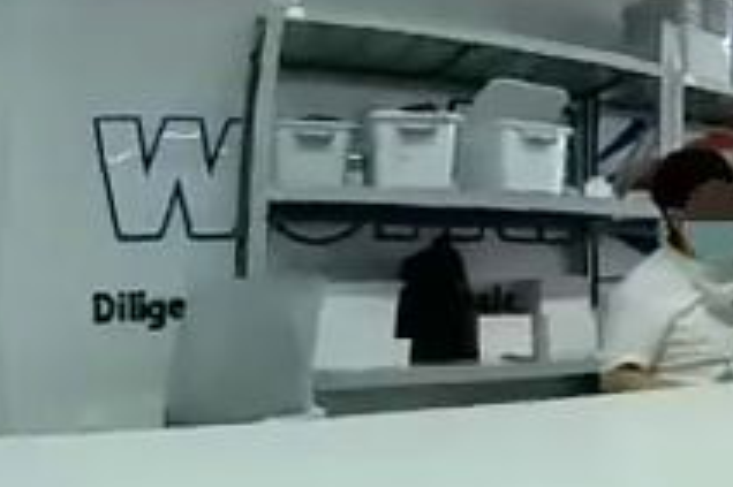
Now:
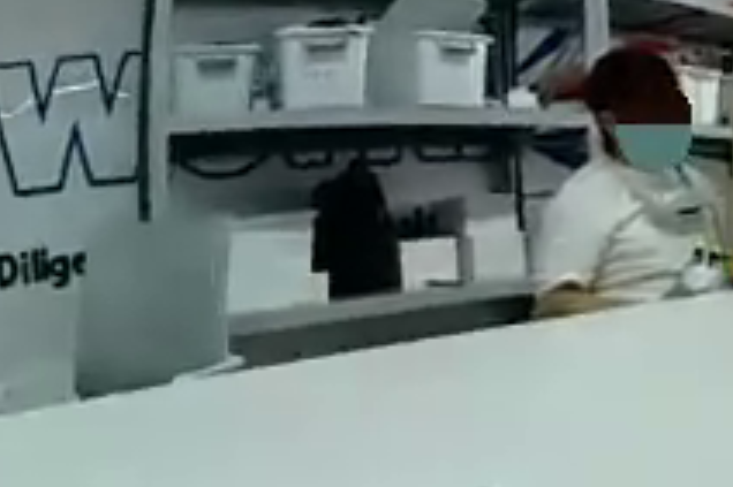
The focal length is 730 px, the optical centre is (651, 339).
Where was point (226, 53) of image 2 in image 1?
[324, 129]
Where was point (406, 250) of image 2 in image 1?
[484, 324]
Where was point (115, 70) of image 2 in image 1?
[218, 134]
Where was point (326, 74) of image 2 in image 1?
[417, 156]
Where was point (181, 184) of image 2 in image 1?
[277, 246]
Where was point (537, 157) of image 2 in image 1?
[614, 243]
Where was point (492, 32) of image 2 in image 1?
[574, 123]
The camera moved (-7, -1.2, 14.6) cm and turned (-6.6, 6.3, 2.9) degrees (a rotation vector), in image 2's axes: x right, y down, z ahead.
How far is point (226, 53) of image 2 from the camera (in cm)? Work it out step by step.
In image 1: (324, 129)
Lens distortion: too large to triangulate
Depth by eye ≈ 174.0 cm
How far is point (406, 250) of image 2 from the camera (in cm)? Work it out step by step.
In image 1: (484, 324)
Lens distortion: too large to triangulate
Depth by eye ≈ 245.7 cm
